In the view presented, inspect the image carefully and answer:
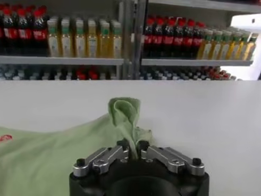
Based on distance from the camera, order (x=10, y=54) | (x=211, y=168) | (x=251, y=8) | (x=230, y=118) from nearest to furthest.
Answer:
1. (x=211, y=168)
2. (x=230, y=118)
3. (x=10, y=54)
4. (x=251, y=8)

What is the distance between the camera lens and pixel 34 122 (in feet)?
1.146

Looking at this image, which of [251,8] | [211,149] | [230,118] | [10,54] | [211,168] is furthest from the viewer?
[251,8]

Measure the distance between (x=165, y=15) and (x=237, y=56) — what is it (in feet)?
2.052

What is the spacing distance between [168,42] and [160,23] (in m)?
0.132

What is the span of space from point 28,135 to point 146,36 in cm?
93.5

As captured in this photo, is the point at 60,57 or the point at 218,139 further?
the point at 60,57

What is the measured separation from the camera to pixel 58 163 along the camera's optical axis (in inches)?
10.62

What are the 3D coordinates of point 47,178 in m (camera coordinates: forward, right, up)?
(0.238, -0.117, -0.112)

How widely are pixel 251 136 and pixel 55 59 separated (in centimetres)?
94.5

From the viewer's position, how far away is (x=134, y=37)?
0.942 metres

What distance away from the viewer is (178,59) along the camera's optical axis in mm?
1170

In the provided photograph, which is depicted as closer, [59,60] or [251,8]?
[59,60]

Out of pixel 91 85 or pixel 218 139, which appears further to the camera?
pixel 91 85

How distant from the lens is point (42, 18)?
3.008ft

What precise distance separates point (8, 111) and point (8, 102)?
1.57 inches

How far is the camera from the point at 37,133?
0.304m

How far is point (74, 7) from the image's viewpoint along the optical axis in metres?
1.203

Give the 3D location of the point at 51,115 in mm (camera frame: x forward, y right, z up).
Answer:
(373, -173, -39)

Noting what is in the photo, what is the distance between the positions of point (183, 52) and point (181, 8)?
447mm

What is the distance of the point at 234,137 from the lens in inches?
14.81

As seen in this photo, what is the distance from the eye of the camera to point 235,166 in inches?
11.99

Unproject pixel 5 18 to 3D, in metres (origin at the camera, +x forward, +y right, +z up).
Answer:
(0.855, -0.636, 0.406)
